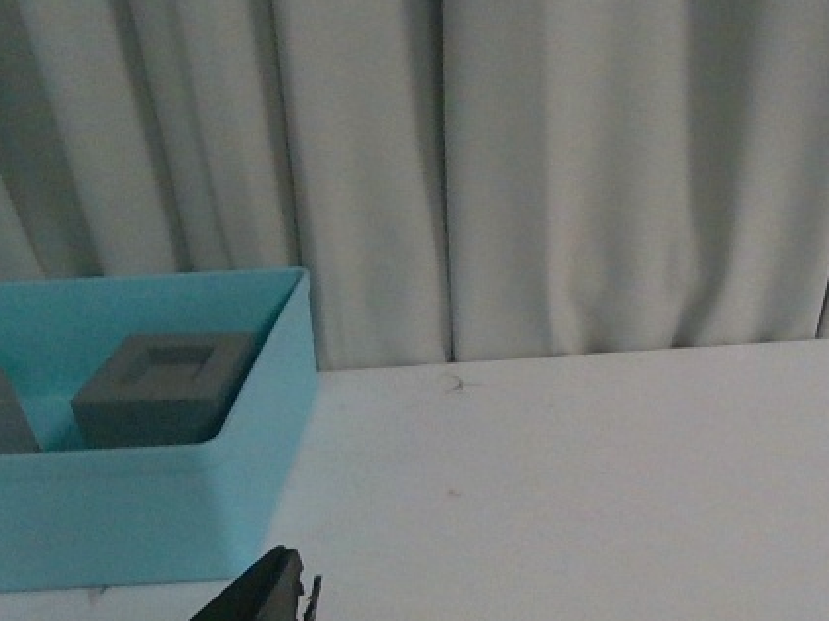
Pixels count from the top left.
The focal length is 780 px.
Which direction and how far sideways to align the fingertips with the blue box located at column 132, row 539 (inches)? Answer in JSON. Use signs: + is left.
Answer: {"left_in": 9.1}
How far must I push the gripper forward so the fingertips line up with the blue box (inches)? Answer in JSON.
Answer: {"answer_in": 10.2}
